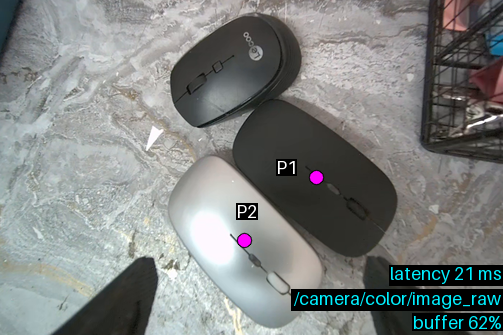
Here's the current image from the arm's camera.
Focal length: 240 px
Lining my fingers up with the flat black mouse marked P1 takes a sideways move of 1.3 in to the right.
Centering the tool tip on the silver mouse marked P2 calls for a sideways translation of 0.5 in to the left.
